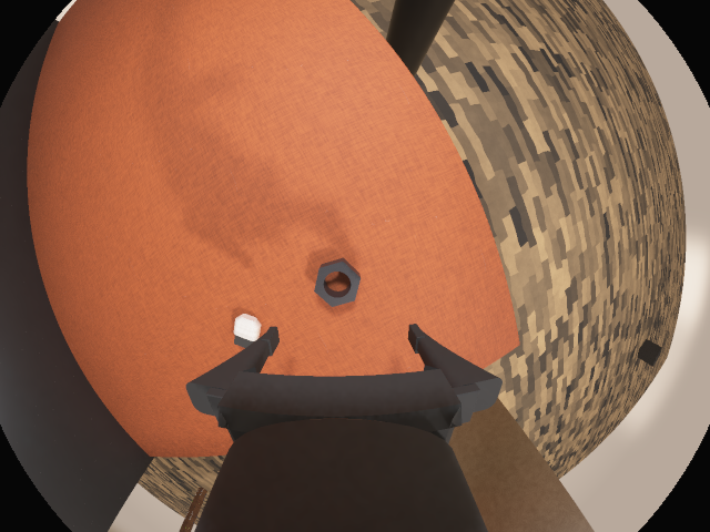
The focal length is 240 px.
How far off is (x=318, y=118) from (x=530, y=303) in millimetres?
1230

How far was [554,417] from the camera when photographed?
1.194 metres

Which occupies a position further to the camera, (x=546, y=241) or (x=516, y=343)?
(x=546, y=241)

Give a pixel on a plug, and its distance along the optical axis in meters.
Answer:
(246, 330), 0.228 meters

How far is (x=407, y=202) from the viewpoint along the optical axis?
0.737 ft

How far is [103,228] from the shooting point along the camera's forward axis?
0.213 metres

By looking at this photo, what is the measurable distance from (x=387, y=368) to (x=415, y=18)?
1.689 ft

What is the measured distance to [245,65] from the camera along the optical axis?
18.7 cm

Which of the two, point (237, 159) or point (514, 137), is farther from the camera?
point (514, 137)

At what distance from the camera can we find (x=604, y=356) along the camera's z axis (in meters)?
1.114

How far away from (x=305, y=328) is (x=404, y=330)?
10.6cm

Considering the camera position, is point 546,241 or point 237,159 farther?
point 546,241

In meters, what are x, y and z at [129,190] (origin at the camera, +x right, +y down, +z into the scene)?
(-0.295, -0.099, 0.207)

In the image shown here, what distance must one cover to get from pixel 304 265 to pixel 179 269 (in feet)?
0.509

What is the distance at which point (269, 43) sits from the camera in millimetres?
182

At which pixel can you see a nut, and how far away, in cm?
(332, 294), 22.6 cm

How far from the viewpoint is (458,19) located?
2.222 feet

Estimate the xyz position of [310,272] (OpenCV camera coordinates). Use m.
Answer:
(-0.044, 0.006, 0.235)

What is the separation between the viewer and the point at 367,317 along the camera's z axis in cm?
24.6
